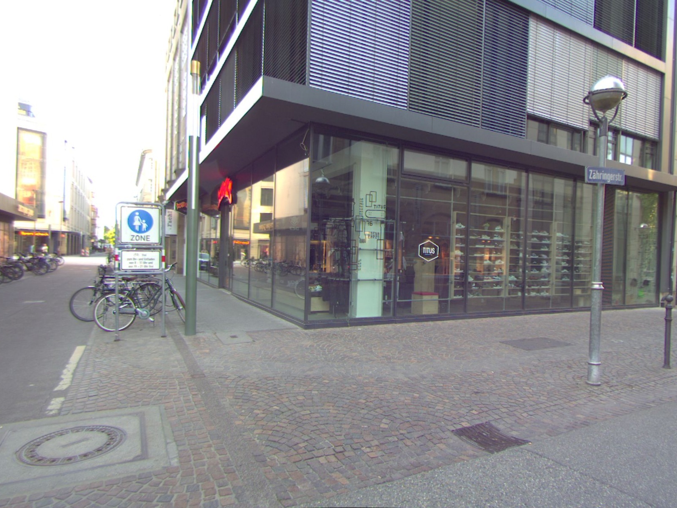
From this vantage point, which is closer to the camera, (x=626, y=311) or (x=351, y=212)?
(x=351, y=212)

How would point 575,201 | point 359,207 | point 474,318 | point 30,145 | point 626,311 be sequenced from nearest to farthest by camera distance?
point 359,207 → point 474,318 → point 626,311 → point 575,201 → point 30,145

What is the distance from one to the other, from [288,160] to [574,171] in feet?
26.7

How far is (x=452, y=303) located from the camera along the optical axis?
32.2 ft

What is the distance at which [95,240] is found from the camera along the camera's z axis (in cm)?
667

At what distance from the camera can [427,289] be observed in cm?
1099

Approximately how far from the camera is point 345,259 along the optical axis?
9.82 m

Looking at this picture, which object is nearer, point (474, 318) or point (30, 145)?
point (474, 318)

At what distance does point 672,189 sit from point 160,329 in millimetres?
16754

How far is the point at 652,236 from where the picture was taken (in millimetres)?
14022

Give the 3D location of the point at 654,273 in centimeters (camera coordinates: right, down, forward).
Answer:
(1092, 65, 1396)

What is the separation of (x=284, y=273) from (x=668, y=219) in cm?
2214

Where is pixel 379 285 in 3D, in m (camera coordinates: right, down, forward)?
(0.91, 0.66, 9.22)

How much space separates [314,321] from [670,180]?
1248cm

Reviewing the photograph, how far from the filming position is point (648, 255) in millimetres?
14160

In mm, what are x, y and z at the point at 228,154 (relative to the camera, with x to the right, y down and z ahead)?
(-2949, -2565, 11370)

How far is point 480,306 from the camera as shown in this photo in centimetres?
1060

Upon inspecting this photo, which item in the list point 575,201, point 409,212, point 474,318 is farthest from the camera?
point 409,212

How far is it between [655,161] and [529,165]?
5907 mm

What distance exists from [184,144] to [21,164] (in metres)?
64.4

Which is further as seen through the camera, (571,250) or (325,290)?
(571,250)

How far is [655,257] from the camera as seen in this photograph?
13930mm

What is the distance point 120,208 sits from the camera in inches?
270
